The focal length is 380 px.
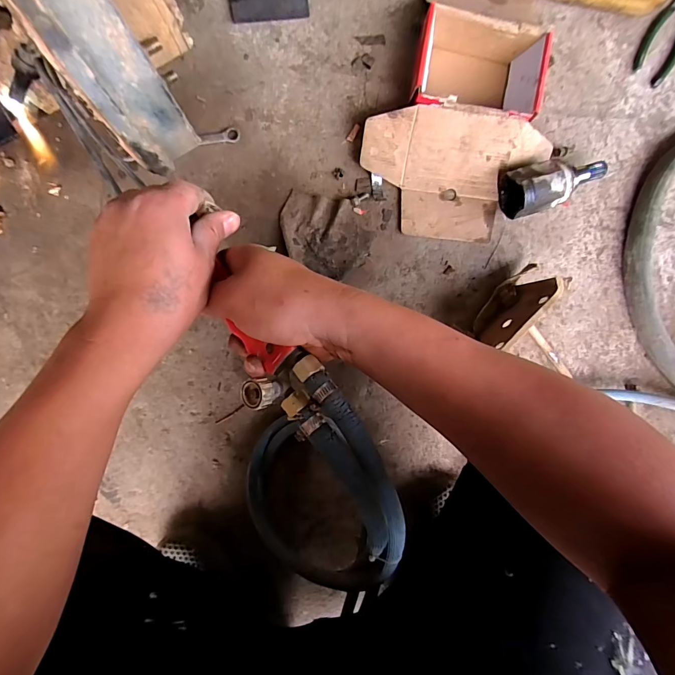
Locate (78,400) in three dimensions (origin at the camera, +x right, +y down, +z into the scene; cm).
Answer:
(-14.9, 3.6, 21.9)

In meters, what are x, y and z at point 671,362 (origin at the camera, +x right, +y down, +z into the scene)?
(0.540, 0.040, 0.621)

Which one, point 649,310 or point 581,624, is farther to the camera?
point 649,310

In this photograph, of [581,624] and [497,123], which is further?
[497,123]

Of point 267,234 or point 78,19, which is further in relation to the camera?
point 267,234

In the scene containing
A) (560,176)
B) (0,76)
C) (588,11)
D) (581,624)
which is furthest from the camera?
(588,11)

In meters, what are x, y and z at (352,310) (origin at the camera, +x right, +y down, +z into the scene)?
(0.010, -0.017, 0.244)

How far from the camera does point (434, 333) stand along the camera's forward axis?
0.243 metres

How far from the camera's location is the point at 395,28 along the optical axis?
61.3cm

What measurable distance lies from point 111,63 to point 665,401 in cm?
87.2

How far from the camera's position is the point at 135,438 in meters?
0.614

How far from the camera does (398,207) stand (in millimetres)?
632

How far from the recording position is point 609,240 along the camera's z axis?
2.106 ft

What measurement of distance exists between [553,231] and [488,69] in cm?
28.4

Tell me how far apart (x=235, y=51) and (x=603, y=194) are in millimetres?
646

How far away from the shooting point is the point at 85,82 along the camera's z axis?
35.6 cm

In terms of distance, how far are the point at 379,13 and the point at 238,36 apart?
0.228 metres

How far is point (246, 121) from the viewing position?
61.3cm

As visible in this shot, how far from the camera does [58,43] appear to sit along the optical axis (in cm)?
33.2

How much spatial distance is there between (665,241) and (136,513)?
981 mm

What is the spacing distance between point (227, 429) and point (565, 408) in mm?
521

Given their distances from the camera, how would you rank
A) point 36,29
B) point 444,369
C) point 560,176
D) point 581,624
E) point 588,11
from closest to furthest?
point 444,369
point 581,624
point 36,29
point 560,176
point 588,11

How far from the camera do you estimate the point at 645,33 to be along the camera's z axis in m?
0.635
